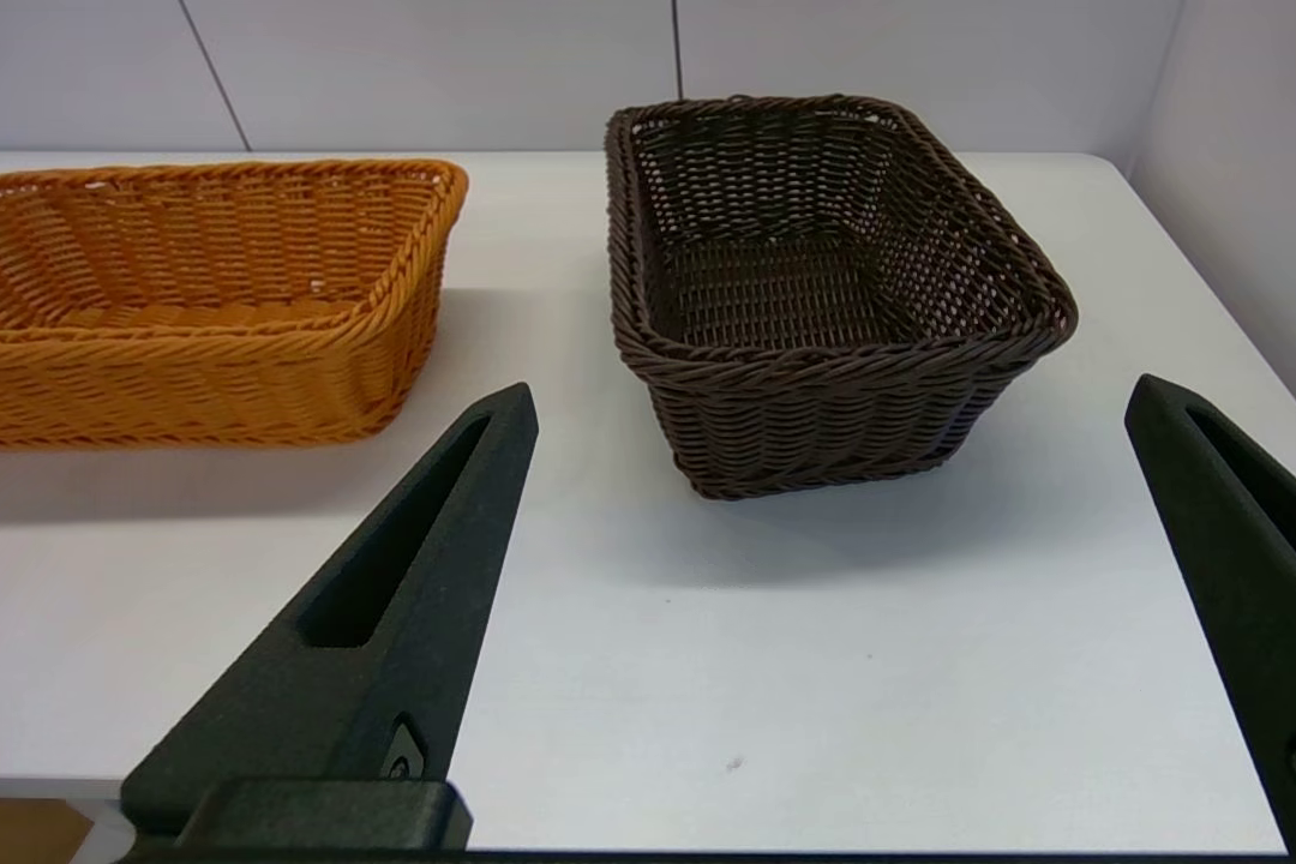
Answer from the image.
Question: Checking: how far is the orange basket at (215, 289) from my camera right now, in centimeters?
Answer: The depth is 48.6 cm.

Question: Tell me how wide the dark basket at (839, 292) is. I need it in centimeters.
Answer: Maybe 19.1 cm.

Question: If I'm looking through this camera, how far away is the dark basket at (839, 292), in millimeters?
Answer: The depth is 490 mm.

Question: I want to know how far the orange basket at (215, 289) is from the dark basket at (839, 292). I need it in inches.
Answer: Around 15.5 in.

